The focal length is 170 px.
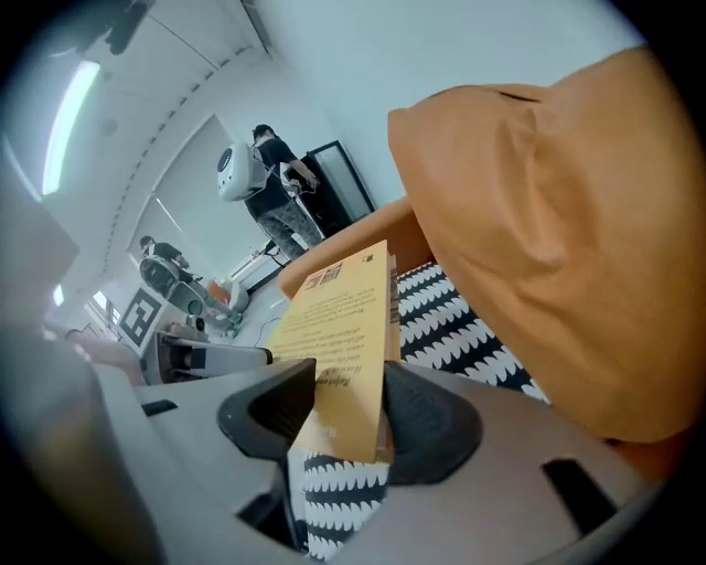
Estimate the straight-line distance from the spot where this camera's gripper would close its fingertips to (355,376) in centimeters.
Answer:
1.5

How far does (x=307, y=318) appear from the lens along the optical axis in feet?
0.49

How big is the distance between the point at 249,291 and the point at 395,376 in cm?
284.0

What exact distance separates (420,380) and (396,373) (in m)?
0.01

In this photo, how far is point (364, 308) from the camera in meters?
0.13

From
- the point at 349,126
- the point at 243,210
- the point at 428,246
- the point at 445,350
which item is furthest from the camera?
the point at 243,210

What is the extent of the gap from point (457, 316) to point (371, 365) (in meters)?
0.24

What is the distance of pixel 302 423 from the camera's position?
0.264 ft

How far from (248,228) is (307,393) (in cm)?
270.4

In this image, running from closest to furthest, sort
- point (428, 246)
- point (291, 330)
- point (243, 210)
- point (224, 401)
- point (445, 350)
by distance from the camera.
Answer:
point (224, 401) → point (291, 330) → point (445, 350) → point (428, 246) → point (243, 210)

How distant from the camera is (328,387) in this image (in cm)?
9.8

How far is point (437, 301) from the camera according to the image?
308 mm

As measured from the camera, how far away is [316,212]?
1.69m

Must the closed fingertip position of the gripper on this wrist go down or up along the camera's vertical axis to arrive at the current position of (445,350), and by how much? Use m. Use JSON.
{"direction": "down", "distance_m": 0.058}

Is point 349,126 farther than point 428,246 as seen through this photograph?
Yes

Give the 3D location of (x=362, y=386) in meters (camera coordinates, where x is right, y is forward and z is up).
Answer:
(0.006, 0.091, -0.064)

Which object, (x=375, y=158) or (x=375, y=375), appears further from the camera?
(x=375, y=158)

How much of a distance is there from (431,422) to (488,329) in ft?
0.80

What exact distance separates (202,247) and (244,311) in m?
1.36

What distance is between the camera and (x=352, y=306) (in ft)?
0.44

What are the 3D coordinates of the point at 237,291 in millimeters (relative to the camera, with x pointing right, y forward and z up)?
(-1656, 2114, -160)

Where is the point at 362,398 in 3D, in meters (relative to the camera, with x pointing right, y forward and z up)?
(0.005, 0.085, -0.069)

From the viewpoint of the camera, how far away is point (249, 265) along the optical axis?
7.303ft

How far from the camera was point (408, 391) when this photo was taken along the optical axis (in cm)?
6.8

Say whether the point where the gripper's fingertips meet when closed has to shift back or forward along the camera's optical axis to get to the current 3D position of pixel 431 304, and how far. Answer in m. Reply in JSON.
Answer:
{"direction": "forward", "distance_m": 0.205}

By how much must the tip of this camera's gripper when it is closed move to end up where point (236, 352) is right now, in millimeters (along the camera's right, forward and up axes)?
(-99, 20, -12)

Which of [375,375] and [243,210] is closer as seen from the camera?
[375,375]
